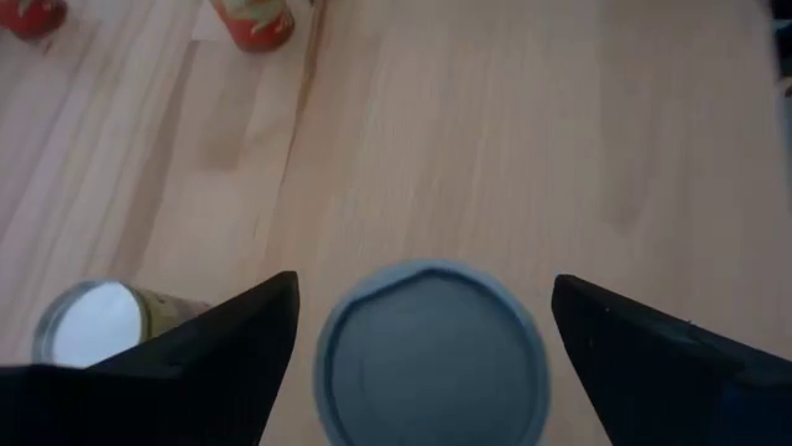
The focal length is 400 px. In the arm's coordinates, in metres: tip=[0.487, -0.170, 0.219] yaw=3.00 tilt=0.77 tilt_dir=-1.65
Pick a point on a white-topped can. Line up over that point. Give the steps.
White-topped can: at (108, 315)
Where the gripper would land: (434, 306)
Offset right in the picture ≈ -0.194 m
Offset up in the picture ≈ 0.022 m (measured parallel to the ground, though from here the point appears below the landing spot)
Picture right, in the arm's axes = (cos(yaw), sin(yaw)) = (cos(3.00), sin(3.00)) = (-0.990, 0.141)
Picture up, in the arm's axes = (-sin(yaw), cos(yaw)) = (-0.141, -0.990)
Move = offset right * picture right + offset up * picture up = -0.194 * (-0.990, 0.141) + 0.022 * (-0.141, -0.990) = (0.189, -0.049) m
Goal = tip + move = (0.487, -0.170) + (0.189, -0.049) = (0.676, -0.219) m
Length of the move = sqrt(0.189^2 + (-0.049)^2) = 0.195 m
Lined up already (within 0.02 m)? 0.195 >= 0.02, so no
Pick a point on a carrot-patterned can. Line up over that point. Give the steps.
Carrot-patterned can: at (265, 29)
Where the gripper would land: (434, 306)
Offset right in the picture ≈ -0.155 m
Offset up in the picture ≈ 0.316 m
Picture right, in the arm's axes = (cos(yaw), sin(yaw)) = (cos(3.00), sin(3.00)) = (-0.990, 0.141)
Picture up, in the arm's axes = (-sin(yaw), cos(yaw)) = (-0.141, -0.990)
Move = offset right * picture right + offset up * picture up = -0.155 * (-0.990, 0.141) + 0.316 * (-0.141, -0.990) = (0.109, -0.335) m
Goal = tip + move = (0.487, -0.170) + (0.109, -0.335) = (0.596, -0.505) m
Length of the move = sqrt(0.109^2 + (-0.335)^2) = 0.352 m
Lined up already (within 0.02 m)? 0.352 >= 0.02, so no
